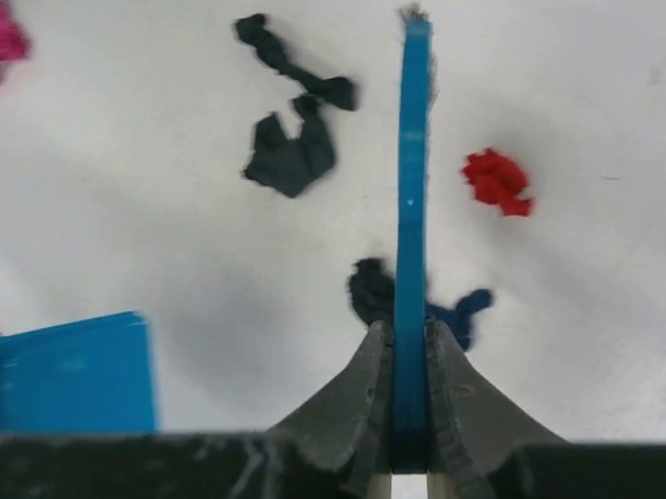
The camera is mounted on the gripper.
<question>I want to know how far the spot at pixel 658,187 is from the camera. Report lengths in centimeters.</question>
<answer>32.3</answer>
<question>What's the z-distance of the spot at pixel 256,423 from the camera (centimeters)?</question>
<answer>42.7</answer>
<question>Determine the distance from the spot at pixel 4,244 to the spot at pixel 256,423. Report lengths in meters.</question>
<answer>0.281</answer>
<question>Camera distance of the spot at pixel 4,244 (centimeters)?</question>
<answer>53.1</answer>
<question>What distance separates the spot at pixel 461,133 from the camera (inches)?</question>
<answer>14.8</answer>
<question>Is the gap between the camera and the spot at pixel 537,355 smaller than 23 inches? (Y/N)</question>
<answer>Y</answer>
